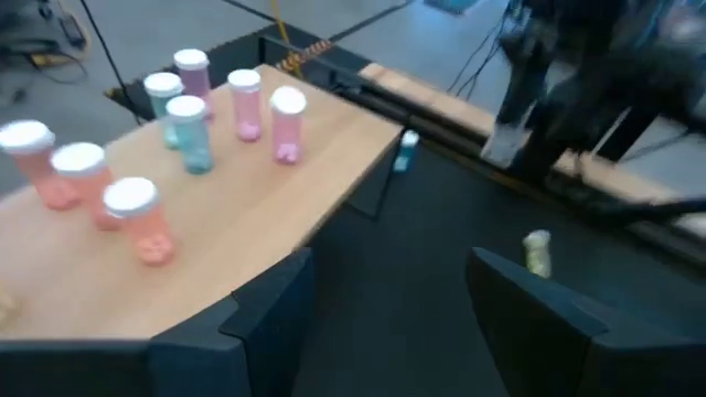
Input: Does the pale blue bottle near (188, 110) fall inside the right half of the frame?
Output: no
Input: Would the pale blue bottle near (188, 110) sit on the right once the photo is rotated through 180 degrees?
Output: yes
